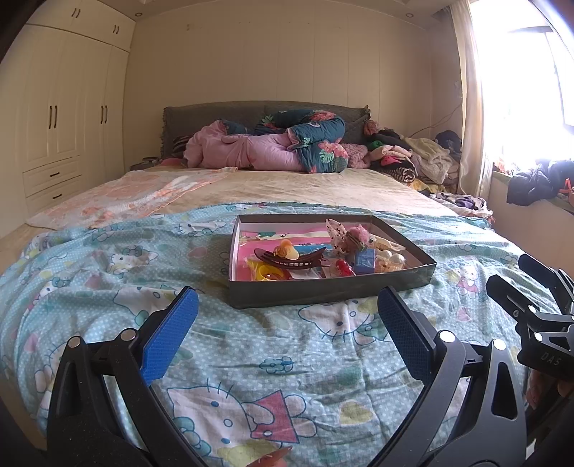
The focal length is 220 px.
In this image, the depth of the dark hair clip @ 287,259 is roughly 302 millimeters.
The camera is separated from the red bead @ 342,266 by 306 millimeters.
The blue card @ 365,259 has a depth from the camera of 308 millimeters.
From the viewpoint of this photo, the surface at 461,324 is 202 millimeters away.
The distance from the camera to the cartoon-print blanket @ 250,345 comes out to 193 millimeters.
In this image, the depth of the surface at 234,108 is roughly 1935 millimeters.
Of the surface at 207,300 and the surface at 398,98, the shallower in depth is the surface at 207,300.
